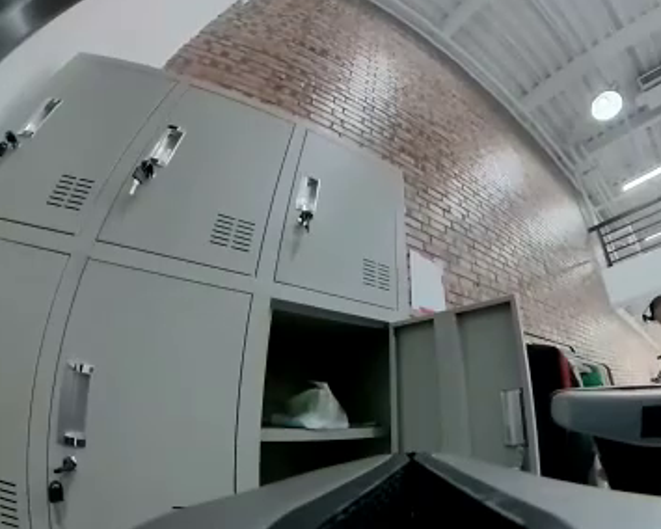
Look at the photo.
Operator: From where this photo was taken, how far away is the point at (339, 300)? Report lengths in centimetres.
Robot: 53.0
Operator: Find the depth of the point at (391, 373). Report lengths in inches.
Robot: 19.9
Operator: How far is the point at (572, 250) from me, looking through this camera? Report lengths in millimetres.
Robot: 2623
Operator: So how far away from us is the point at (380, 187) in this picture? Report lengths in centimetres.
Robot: 72.6
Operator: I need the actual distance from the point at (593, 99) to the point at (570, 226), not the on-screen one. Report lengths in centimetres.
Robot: 205.7
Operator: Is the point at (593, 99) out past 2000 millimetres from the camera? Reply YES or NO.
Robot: YES
